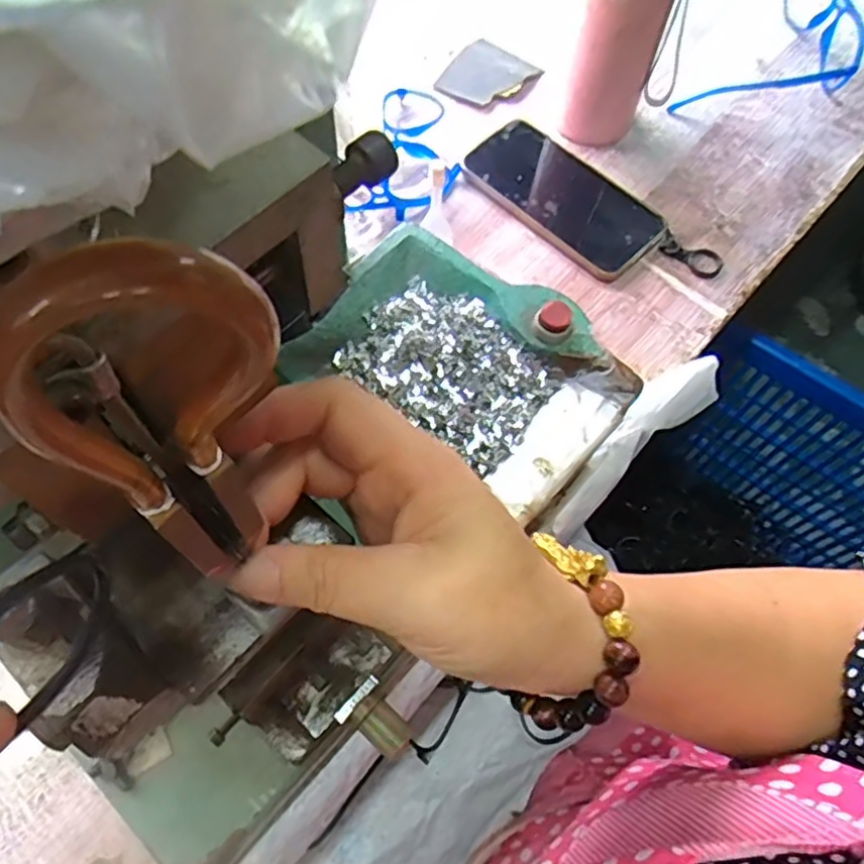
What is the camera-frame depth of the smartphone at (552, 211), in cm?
53.9
